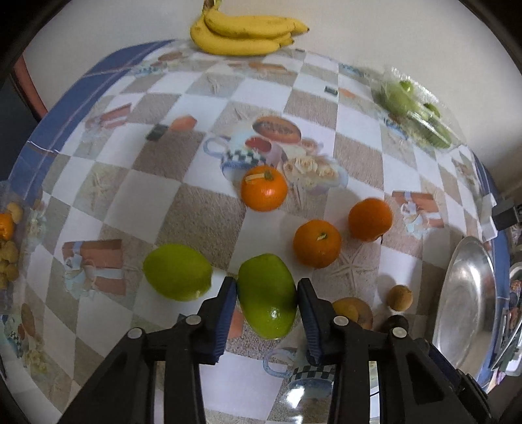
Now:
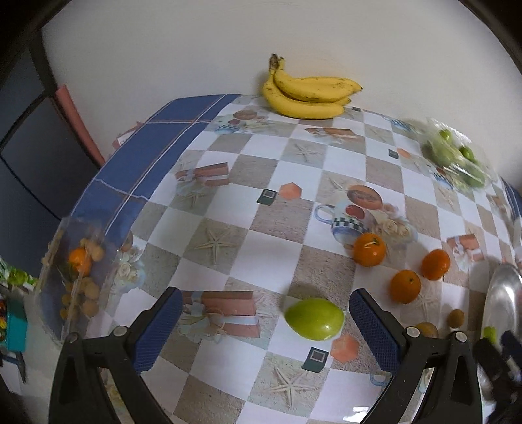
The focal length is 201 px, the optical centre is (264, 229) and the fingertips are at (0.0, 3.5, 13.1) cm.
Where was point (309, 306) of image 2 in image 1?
[164, 254]
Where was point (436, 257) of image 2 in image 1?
[370, 207]
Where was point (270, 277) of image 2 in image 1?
[140, 222]
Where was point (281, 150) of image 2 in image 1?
[188, 84]
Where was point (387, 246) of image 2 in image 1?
[296, 187]
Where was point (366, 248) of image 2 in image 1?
[251, 183]
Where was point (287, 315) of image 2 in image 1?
[145, 267]
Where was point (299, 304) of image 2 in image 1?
[155, 252]
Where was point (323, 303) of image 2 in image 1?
[180, 252]
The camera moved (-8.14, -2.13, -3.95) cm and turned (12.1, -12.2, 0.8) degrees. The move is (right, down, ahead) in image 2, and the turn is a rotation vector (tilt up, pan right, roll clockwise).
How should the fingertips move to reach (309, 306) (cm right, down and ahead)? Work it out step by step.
Match in image 1: (164, 254)
Lens distortion: too large to triangulate
Estimated depth ≈ 16.3 cm
Right of the camera ≈ 3.9 cm
Down from the camera ≈ 6.7 cm
Offset = (right, down, depth) - fingertips = (3.9, 6.7, 16.3) - (0.0, 3.5, 13.1) = (3.9, 3.2, 3.2) cm
Between the fingers? no
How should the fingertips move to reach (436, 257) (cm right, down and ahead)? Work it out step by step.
Match in image 1: (370, 207)
Lens distortion: too large to triangulate
Estimated depth ≈ 16.2 cm
Right of the camera ≈ 19.3 cm
Down from the camera ≈ 3.1 cm
Offset = (right, down, depth) - fingertips = (19.3, 3.1, 16.2) - (0.0, 3.5, 13.1) = (19.3, -0.4, 3.1) cm
Between the fingers? no
